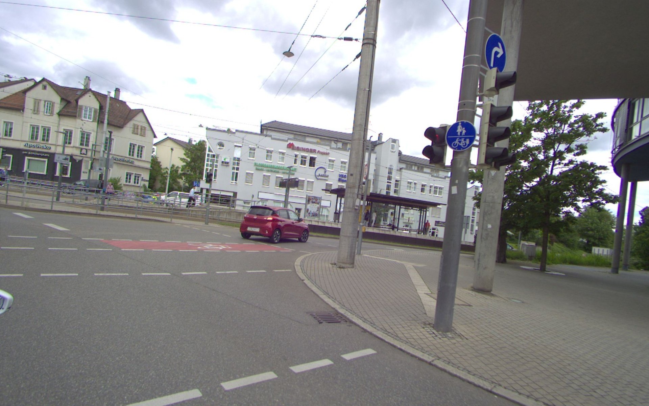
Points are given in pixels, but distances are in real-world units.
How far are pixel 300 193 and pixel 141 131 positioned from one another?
961 inches

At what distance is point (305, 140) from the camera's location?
45863mm

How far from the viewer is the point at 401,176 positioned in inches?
2050

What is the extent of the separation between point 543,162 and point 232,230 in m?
16.1

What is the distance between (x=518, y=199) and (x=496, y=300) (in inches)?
478

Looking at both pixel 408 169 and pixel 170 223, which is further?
pixel 408 169

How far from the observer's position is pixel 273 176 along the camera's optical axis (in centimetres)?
4490

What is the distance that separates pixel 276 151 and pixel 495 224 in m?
39.9

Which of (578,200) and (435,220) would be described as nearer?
(578,200)

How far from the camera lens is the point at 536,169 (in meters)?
15.9

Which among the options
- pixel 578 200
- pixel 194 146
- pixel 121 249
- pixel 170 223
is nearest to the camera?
pixel 121 249

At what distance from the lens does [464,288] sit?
7635 mm

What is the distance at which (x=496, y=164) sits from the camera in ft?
15.6

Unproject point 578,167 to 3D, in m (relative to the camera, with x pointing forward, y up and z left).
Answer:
(15.44, 2.00, -11.69)

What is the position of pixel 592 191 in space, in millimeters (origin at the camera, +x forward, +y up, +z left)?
(17492, 1055, -13974)

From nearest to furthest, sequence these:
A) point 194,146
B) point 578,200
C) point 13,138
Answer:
point 578,200 → point 13,138 → point 194,146

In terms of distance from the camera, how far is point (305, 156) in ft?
150

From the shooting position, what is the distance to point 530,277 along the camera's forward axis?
42.7 ft

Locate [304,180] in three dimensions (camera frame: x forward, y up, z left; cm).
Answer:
(4572, 420, 294)

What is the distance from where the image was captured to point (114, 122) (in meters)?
43.9

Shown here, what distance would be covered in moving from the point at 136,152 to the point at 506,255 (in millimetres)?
47408

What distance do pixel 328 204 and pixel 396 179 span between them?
1262cm

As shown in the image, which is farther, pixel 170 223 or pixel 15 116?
pixel 15 116
